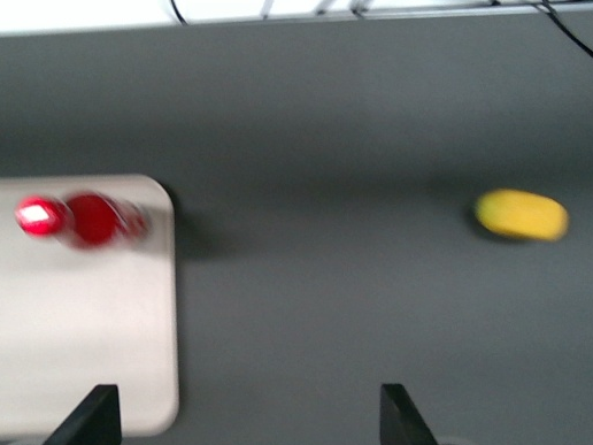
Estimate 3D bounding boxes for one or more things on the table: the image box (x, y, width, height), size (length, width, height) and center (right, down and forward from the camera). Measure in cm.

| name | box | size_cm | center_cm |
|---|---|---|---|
| yellow object | [475, 189, 94, 52] | [8.6, 4.6, 4.7] | [22.8, -0.5, 47.1] |

